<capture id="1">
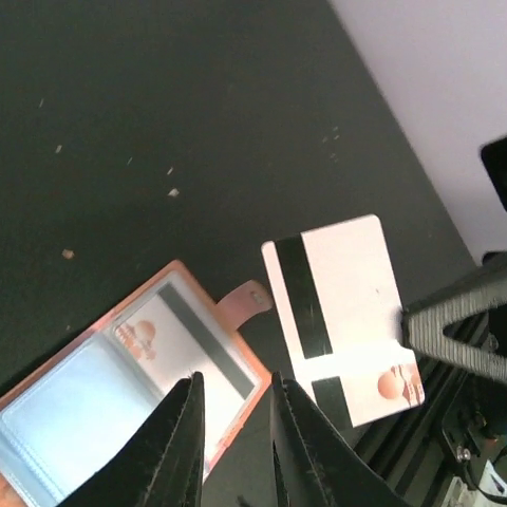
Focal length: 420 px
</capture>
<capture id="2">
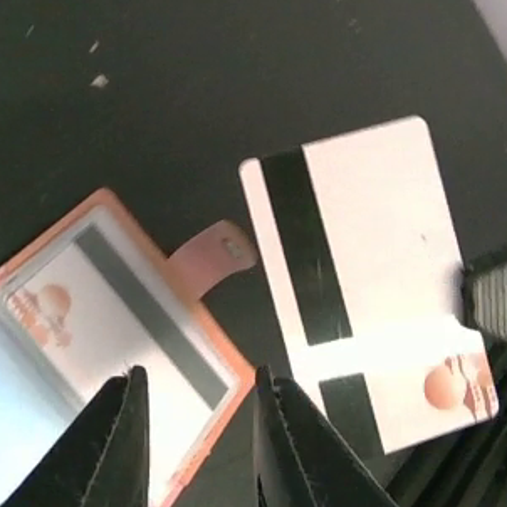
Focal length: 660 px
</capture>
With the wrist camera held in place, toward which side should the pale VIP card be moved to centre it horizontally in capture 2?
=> left
